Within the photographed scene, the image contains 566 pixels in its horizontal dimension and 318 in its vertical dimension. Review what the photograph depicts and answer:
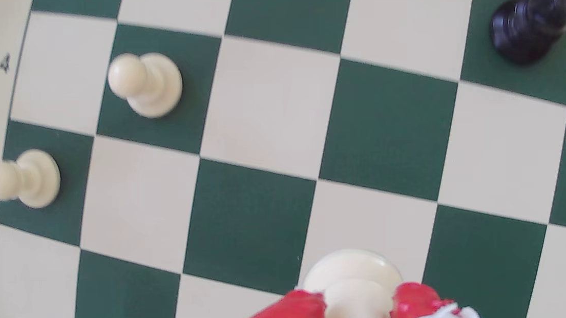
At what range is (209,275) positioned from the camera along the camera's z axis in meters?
0.198

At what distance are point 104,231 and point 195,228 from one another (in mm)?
32

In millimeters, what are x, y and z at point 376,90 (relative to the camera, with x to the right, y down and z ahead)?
(28, -21, 191)

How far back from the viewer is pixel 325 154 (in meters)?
0.193

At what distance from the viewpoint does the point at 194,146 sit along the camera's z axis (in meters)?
0.197

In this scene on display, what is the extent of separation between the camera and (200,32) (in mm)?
195

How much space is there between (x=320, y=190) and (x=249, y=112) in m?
0.032

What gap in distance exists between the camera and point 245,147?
19.5 centimetres

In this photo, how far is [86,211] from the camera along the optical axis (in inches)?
7.91

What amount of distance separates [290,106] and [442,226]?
6.0 cm

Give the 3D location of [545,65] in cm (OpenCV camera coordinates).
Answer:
(8.3, -3.1, 18.6)

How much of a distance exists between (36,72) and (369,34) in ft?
0.371

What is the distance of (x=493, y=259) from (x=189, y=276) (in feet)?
0.317

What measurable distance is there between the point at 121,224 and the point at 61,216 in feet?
0.075

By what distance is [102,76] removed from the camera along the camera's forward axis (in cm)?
19.9

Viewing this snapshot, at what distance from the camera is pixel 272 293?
0.645ft

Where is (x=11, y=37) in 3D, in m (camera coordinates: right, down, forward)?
(-0.098, -0.044, 0.202)

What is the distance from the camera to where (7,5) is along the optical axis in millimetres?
201
